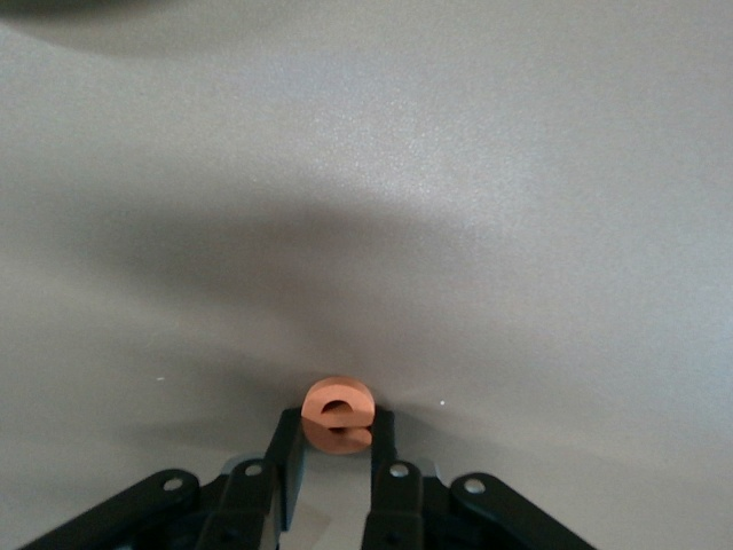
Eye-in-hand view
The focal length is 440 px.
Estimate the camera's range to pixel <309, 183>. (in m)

0.146 meters

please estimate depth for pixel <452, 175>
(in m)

0.148 meters

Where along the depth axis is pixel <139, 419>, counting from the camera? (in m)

0.156 meters

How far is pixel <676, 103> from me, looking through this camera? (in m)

0.148 meters

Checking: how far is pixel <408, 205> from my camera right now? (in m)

0.149 meters

